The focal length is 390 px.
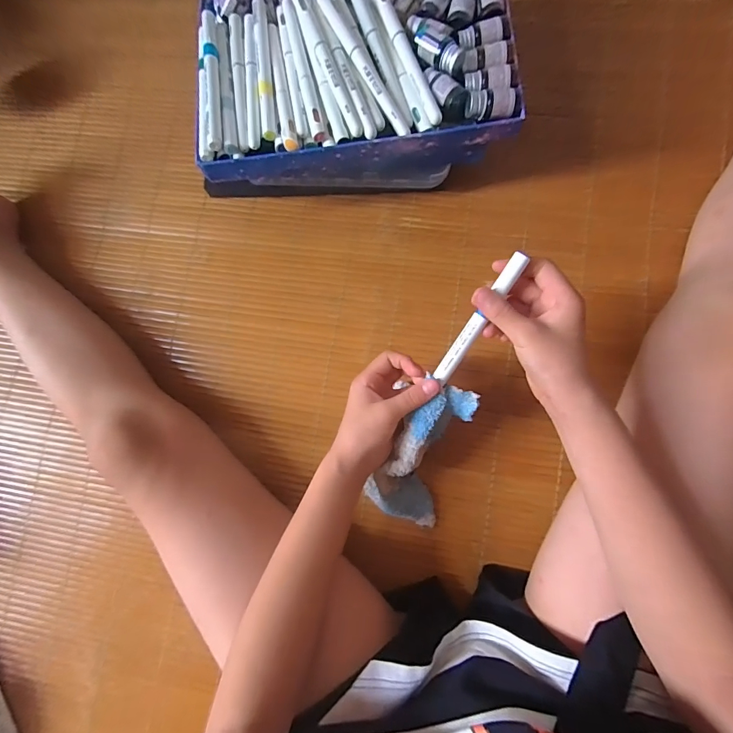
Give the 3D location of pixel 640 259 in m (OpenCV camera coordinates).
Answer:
(0.271, -0.105, 0.388)

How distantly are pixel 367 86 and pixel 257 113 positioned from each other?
96 millimetres

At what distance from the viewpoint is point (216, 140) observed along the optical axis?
32.9cm

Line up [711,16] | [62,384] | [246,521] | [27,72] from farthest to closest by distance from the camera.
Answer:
[27,72], [711,16], [62,384], [246,521]

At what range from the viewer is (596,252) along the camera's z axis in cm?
38.9

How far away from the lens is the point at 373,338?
400 millimetres

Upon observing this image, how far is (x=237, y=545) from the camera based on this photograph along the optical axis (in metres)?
0.317

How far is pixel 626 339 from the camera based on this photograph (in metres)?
0.376

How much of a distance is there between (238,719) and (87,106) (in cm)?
64.2

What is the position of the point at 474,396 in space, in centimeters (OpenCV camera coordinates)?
(8.5, 2.5, 30.5)

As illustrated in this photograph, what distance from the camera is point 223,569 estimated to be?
308mm

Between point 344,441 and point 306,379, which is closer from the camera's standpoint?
point 344,441

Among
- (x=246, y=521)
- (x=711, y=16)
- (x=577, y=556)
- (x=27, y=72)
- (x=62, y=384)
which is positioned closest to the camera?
(x=577, y=556)

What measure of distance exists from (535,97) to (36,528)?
0.717m

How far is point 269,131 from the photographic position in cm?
33.4

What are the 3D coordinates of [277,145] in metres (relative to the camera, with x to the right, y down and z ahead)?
(-0.077, -0.188, 0.337)

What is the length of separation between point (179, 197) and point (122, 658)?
495mm

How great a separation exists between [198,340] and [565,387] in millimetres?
363

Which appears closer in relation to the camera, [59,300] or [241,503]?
[241,503]

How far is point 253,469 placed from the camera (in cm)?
37.3

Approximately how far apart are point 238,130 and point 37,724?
60.6 cm

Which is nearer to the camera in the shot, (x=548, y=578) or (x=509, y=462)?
(x=548, y=578)

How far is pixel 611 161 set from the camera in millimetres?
409
